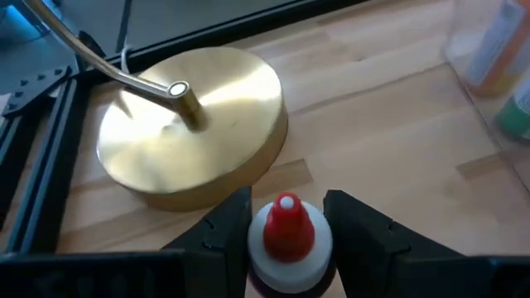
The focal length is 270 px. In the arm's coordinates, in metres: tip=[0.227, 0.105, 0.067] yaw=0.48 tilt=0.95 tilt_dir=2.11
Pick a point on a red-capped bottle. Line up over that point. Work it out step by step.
Red-capped bottle: pixel (288, 236)
Going straight down, the gripper lands at: (294, 249)
Error right in the image ≈ -0.002 m
Error up in the image ≈ -0.023 m (as if seen from straight overhead; perspective puts the point's pixel above the landing spot)
Image right, in the arm's axes = (cos(yaw), sin(yaw)) = (cos(0.48), sin(0.48)) = (0.887, 0.462)
Image up, in the arm's axes = (-sin(yaw), cos(yaw)) = (-0.462, 0.887)
Move = error right * image right + error up * image up = -0.002 * (0.887, 0.462) + (-0.023) * (-0.462, 0.887) = (0.009, -0.021) m
New position = tip + move = (0.227, 0.105) + (0.009, -0.021) = (0.236, 0.084) m
Distance to move = sqrt(0.009^2 + (-0.021)^2) = 0.023 m
Lined up before the move (within 0.02 m)? 0.023 >= 0.02, so no
